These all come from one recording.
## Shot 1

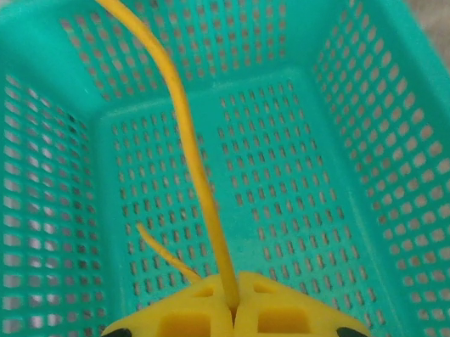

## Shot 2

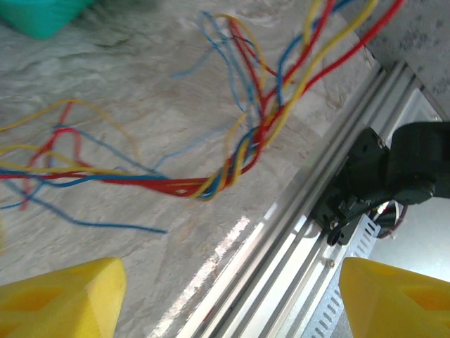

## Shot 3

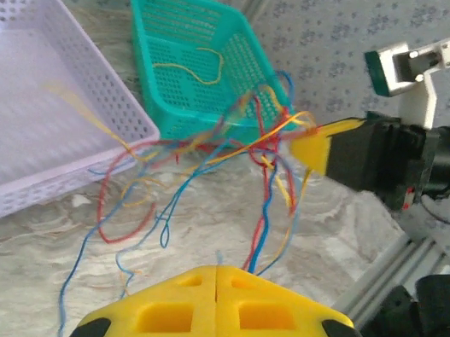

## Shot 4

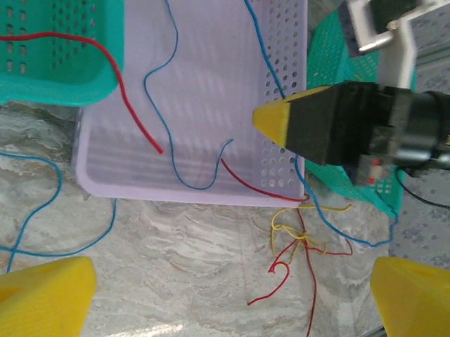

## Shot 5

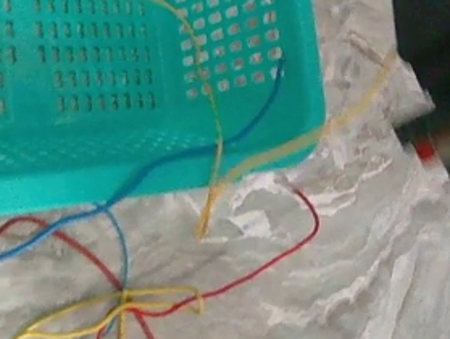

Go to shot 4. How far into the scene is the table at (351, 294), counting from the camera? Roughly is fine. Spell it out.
fifty-seven centimetres
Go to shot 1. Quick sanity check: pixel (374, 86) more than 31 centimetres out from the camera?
no
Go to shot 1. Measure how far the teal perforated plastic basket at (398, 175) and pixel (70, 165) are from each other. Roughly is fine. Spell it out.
twenty-three centimetres
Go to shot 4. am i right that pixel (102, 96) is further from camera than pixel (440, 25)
no
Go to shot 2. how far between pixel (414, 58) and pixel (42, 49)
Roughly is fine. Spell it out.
sixty-three centimetres
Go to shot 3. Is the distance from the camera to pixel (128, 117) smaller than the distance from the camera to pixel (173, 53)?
yes
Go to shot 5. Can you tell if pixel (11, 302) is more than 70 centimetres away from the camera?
no
